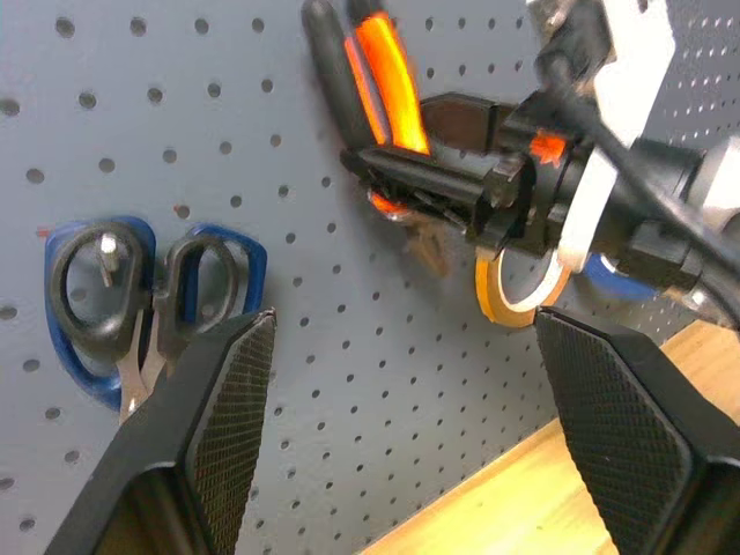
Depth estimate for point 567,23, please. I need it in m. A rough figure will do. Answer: 0.14
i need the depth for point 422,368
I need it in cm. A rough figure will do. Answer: 31
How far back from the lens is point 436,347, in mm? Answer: 309
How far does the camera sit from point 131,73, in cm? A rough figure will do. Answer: 17
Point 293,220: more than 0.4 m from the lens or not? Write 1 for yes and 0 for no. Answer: 0
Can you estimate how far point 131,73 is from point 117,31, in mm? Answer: 14
